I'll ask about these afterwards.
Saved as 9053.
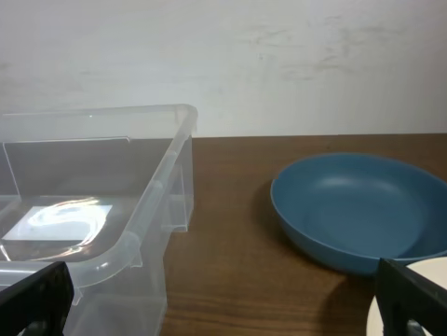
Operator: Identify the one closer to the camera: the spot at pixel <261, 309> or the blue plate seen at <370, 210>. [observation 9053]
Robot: The spot at pixel <261, 309>.
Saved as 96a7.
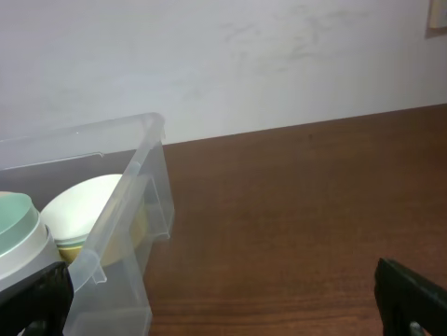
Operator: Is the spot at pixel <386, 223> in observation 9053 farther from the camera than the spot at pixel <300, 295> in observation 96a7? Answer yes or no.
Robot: Yes.
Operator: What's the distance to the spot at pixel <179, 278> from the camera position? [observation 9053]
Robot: 31.4 centimeters.
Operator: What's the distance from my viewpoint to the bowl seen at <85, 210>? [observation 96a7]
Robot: 36.8 centimeters.
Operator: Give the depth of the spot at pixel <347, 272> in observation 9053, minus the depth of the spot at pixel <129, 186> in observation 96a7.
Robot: 5.7 centimeters.
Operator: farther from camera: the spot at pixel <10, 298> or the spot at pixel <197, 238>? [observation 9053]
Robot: The spot at pixel <197, 238>.
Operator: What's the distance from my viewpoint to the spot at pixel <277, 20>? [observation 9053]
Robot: 51.7 centimeters.
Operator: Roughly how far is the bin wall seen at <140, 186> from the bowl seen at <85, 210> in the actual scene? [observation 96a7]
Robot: 14.8 centimeters.
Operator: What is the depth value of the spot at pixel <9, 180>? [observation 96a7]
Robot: 44.1 centimeters.
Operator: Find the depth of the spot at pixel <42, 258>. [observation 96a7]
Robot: 27.8 centimeters.
